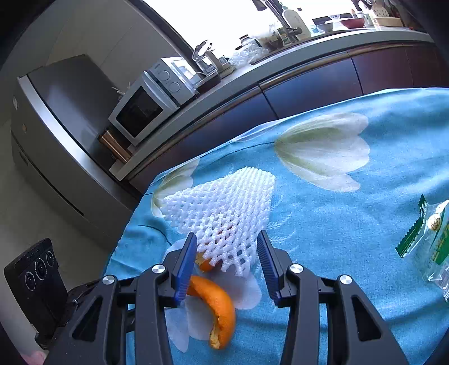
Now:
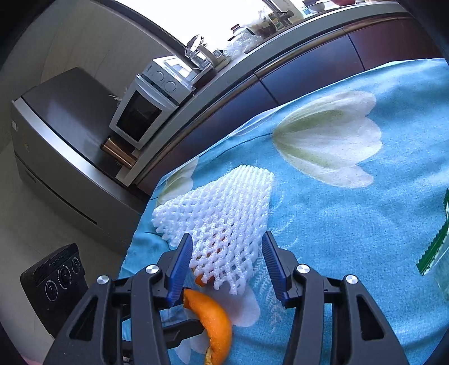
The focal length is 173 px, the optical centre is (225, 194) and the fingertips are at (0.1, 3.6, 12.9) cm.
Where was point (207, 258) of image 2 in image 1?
[215, 243]
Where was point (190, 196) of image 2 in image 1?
[200, 189]
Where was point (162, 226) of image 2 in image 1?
[170, 214]
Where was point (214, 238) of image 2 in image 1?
[222, 227]
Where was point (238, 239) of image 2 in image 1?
[244, 228]
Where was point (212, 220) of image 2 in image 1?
[219, 211]
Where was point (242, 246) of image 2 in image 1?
[248, 234]
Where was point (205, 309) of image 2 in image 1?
[211, 292]
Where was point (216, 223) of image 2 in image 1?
[224, 214]
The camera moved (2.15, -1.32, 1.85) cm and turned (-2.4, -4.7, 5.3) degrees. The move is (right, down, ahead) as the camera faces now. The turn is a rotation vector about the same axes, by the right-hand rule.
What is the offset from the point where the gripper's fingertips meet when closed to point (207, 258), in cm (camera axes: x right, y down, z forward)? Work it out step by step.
In image 1: (215, 243)
Lens distortion: too large to triangulate
Depth ≈ 12.6 cm
Right of the camera ≈ -1.4 cm
Down from the camera ≈ 4.9 cm
From the fingertips = (right, down, depth) - fingertips = (-1.4, 4.9, 12.6) - (0.1, 3.6, 12.9) = (-1.5, 1.3, -0.3) cm
Between the fingers? maybe
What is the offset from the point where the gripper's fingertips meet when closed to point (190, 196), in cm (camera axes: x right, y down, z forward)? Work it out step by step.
In image 1: (200, 189)
Lens distortion: small
With the camera's turn undone = (200, 189) rotated by (2.4, 4.7, -5.3) degrees = (214, 183)
Disparity in x = 214 - 190 = 24 px
Pixels from centre = 214 - 225 = -11 px
Depth = (focal length * move right - pixels from centre * move ahead) / disparity = (173 * 2.15 - (-11) * 1.85) / 24 = (371.95 - (-20.35)) / 24 = 392.3 / 24 = 16.3 cm
Right of the camera = (x - centre x) * depth / focal length = (190 - 225) * 16.3 / 173 = -3.3 cm
Down from the camera = (y - centre y) * depth / focal length = (196 - 194) * 16.3 / 173 = 0.2 cm
From the fingertips = (right, down, depth) - fingertips = (-3.3, 0.2, 16.3) - (0.1, 3.6, 12.9) = (-3.4, -3.4, 3.4) cm
Between the fingers? no
